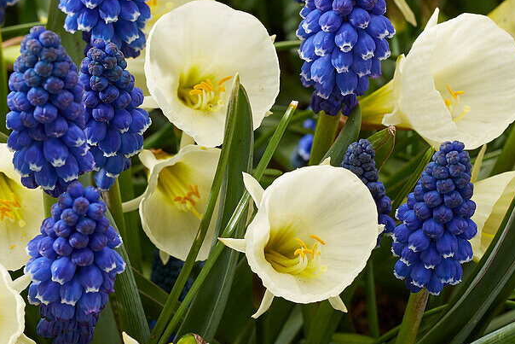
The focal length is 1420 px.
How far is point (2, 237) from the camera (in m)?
0.400
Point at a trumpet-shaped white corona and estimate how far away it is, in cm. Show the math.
Position in the image: (309, 235)
Edge pixels: (257, 315), (355, 176)
Apparent size = √((355 - 257)² + (315 - 176)²) = 170 px
Physical size ≈ 4.5 cm
Distance from the camera = focal length · physical size / apparent size = 1420 · 4.5 / 170 = 37.6 cm
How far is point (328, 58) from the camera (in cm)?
39.2
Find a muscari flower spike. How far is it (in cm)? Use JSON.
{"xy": [344, 27], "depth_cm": 38.7}
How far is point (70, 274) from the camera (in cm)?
35.1
